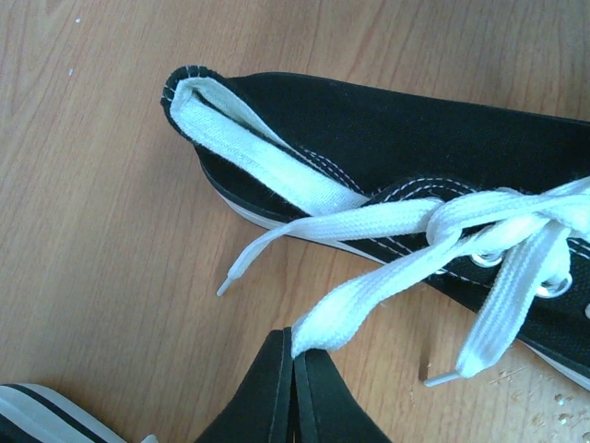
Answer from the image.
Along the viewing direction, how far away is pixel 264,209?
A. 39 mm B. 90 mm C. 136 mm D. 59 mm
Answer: C
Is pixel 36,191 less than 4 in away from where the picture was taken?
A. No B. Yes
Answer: A
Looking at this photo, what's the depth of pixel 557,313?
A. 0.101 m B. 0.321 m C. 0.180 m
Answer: A
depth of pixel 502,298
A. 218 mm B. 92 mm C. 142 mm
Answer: B
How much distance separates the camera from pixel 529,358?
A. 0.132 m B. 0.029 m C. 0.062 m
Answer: A
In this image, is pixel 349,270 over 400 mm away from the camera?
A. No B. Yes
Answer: A
